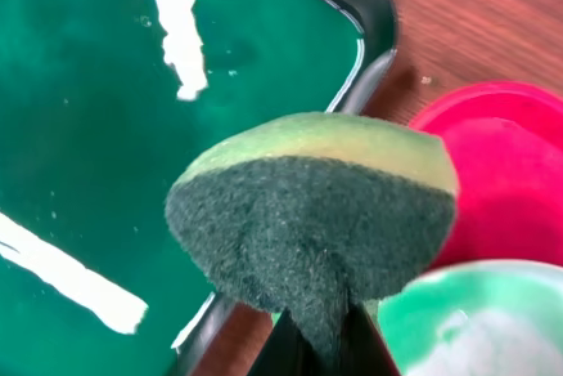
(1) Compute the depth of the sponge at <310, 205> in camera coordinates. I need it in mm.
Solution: Looks like 72 mm.
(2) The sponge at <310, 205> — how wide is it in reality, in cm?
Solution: Just about 4.2 cm.
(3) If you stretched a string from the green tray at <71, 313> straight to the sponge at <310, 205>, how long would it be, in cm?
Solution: Around 18.9 cm.
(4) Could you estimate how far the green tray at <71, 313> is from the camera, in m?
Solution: About 0.202 m from the camera.
